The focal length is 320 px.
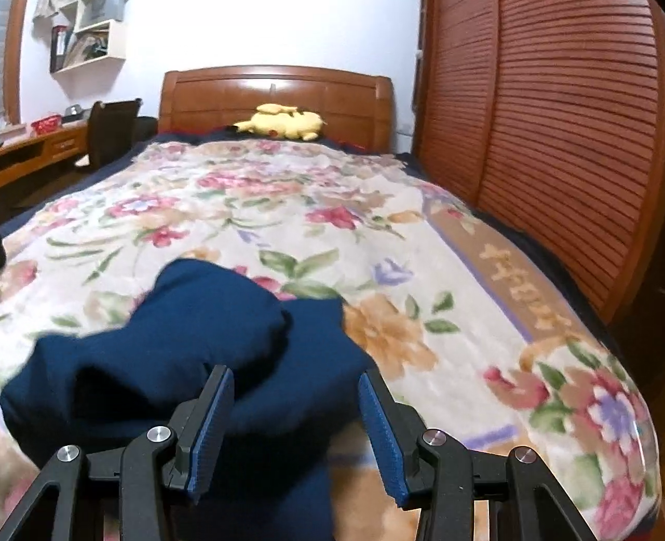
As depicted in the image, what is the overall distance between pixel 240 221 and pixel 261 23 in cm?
172.3

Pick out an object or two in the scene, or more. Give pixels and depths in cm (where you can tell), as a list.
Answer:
- garment (159, 353)
- yellow plush toy (284, 121): 159.8 cm
- wooden headboard (273, 93): 171.1 cm

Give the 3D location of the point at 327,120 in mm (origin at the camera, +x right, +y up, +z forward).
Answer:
(-12, 906, 1789)

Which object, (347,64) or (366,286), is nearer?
(366,286)

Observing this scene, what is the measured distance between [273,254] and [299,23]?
1.850 meters

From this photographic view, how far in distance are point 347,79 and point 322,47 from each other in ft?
0.926

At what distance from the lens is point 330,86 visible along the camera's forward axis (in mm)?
1735

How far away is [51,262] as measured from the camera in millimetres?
445

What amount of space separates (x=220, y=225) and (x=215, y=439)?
0.633 meters

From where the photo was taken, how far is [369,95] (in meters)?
1.780

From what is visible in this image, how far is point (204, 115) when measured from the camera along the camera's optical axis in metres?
1.696

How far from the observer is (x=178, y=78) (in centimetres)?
161.3

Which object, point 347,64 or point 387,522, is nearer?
point 387,522

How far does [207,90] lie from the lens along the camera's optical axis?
5.445ft

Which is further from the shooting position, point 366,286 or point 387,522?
point 366,286

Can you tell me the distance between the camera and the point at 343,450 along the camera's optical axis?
236 millimetres

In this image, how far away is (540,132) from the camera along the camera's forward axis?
667mm

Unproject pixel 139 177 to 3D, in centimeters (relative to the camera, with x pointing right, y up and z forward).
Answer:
(-71.5, 36.6, 101.1)
